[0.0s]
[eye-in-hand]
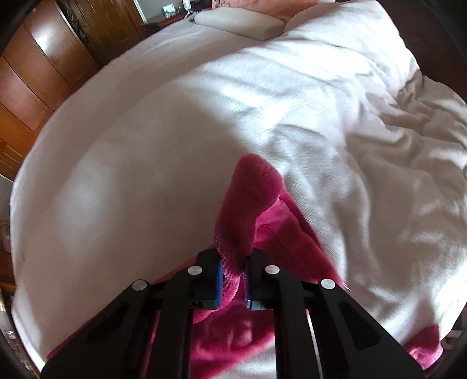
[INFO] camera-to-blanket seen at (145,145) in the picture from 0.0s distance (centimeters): 18.5
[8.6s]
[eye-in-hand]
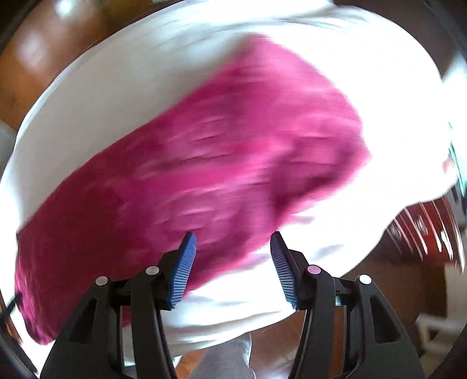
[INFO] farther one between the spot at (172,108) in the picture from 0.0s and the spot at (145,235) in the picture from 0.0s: spot at (172,108) in the picture from 0.0s
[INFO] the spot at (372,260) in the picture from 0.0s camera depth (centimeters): 12.3
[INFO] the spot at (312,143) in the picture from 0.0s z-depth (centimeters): 18.0
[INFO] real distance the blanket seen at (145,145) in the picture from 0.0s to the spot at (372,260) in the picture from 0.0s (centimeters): 26.9
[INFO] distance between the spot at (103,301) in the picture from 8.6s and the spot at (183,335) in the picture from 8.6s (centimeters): 20.4
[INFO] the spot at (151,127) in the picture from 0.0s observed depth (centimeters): 19.1
